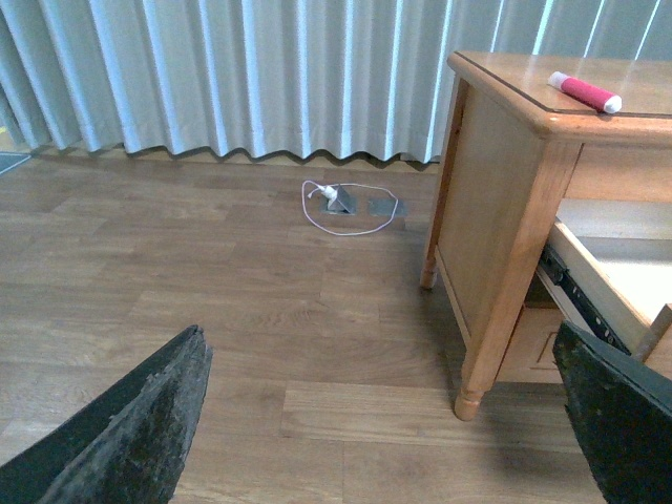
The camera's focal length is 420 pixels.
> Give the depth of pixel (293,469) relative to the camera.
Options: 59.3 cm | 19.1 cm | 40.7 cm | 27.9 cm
59.3 cm
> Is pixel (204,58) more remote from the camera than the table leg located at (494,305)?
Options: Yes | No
Yes
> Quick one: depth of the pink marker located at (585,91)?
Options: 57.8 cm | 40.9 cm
40.9 cm
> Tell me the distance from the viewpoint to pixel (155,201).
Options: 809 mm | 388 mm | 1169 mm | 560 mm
1169 mm
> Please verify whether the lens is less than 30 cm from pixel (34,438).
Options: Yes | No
No
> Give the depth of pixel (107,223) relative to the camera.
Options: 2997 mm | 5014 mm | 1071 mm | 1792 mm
1071 mm
